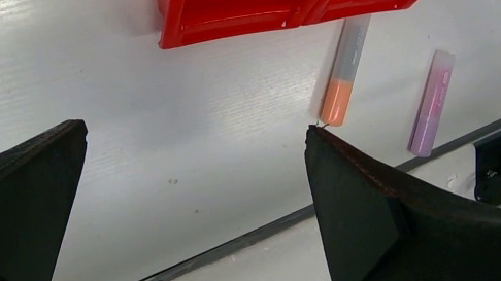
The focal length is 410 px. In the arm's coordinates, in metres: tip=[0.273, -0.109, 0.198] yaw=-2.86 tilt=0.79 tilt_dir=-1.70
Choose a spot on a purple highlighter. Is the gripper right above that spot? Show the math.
Purple highlighter: at (428, 121)
Where the gripper would land: (116, 69)
Offset right in the picture ≈ 0.332 m
Offset up in the picture ≈ -0.071 m
Picture right, in the arm's axes = (cos(yaw), sin(yaw)) = (cos(-2.86), sin(-2.86)) = (-0.961, -0.278)
Picture up, in the arm's axes = (-sin(yaw), cos(yaw)) = (0.278, -0.961)
Move = offset right * picture right + offset up * picture up = 0.332 * (-0.961, -0.278) + (-0.071) * (0.278, -0.961) = (-0.339, -0.024) m
Target = tip + move = (0.273, -0.109) + (-0.339, -0.024) = (-0.066, -0.133) m
Distance to move = sqrt((-0.339)^2 + (-0.024)^2) = 0.340 m
Lined up (within 0.02 m)? 0.340 >= 0.02, so no
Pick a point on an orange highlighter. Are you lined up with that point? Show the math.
Orange highlighter: at (355, 31)
Where the gripper would land: (116, 69)
Offset right in the picture ≈ 0.224 m
Offset up in the picture ≈ 0.029 m
Picture right, in the arm's axes = (cos(yaw), sin(yaw)) = (cos(-2.86), sin(-2.86)) = (-0.961, -0.278)
Picture up, in the arm's axes = (-sin(yaw), cos(yaw)) = (0.278, -0.961)
Move = offset right * picture right + offset up * picture up = 0.224 * (-0.961, -0.278) + 0.029 * (0.278, -0.961) = (-0.207, -0.090) m
Target = tip + move = (0.273, -0.109) + (-0.207, -0.090) = (0.066, -0.199) m
Distance to move = sqrt((-0.207)^2 + (-0.090)^2) = 0.226 m
Lined up (within 0.02 m)? 0.226 >= 0.02, so no
